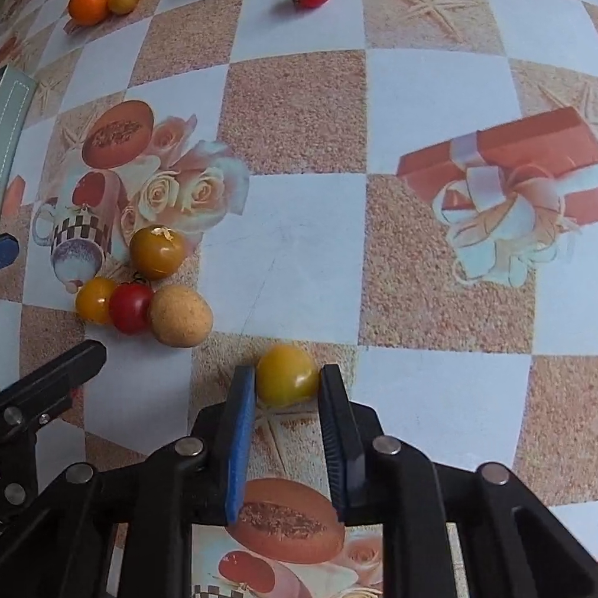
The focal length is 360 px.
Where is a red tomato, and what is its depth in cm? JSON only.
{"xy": [131, 297], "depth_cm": 13.8}
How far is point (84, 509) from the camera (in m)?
0.052
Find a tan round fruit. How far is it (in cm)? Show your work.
Pixel: (180, 316)
Edges: (149, 306), (212, 327)
Size in pixels = sqrt((212 - 149)^2 + (327 - 306)^2) = 66 px
Real size ≈ 2.5 cm
Depth = focal length * real size / size in pixels = 360 * 2.5 / 66 = 13.6 cm
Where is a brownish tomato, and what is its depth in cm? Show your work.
Pixel: (157, 249)
Edges: (157, 226), (157, 279)
Size in pixels = 279 - 226 = 53 px
Real size ≈ 2.1 cm
Depth = focal length * real size / size in pixels = 360 * 2.1 / 53 = 14.3 cm
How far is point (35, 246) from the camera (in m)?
0.182
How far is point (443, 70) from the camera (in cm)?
12.4
